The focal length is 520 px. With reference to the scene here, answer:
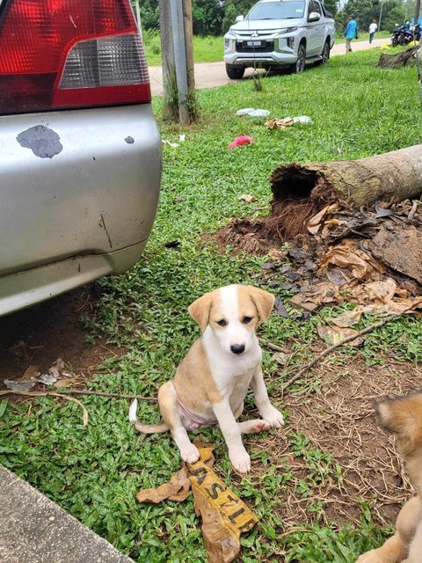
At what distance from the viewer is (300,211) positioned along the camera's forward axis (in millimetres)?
4789

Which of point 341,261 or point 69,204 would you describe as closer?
point 69,204

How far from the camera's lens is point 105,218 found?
2543 millimetres

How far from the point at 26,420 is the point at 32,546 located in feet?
3.46

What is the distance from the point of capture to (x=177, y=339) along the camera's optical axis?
11.4 ft

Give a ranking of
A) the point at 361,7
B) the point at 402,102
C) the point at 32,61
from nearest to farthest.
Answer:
the point at 32,61
the point at 402,102
the point at 361,7

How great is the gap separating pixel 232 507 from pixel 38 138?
5.91 feet

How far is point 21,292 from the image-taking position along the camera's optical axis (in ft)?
7.95

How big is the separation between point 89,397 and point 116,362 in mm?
345

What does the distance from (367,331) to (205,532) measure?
6.08ft

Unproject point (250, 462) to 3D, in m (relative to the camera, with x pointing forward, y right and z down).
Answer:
(2.56, 0.19, 0.89)

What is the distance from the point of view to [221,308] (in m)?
2.50

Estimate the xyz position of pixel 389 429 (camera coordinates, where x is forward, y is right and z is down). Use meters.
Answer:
(1.52, 0.52, 0.43)

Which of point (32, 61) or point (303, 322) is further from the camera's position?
point (303, 322)

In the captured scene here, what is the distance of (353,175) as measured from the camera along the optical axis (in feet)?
15.2

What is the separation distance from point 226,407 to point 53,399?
41.0 inches

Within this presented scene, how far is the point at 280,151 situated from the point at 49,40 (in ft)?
18.1

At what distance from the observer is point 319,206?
470 centimetres

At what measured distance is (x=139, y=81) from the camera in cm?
258

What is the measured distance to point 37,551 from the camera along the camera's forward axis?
1.79 metres

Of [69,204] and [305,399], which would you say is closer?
[69,204]

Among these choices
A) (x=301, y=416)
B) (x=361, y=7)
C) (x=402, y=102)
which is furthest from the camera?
(x=361, y=7)

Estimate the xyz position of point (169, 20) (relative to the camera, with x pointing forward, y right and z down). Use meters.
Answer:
(8.91, -0.71, -4.46)
